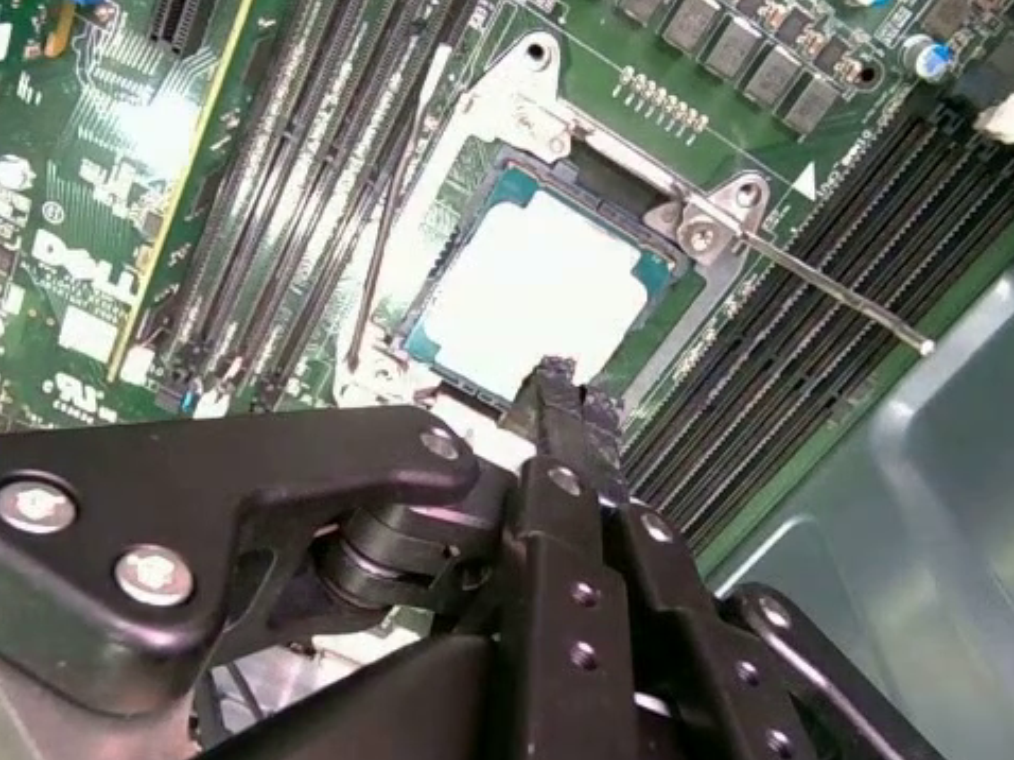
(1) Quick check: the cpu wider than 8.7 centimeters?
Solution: nope
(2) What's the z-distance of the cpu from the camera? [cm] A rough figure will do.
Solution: around 20 centimeters
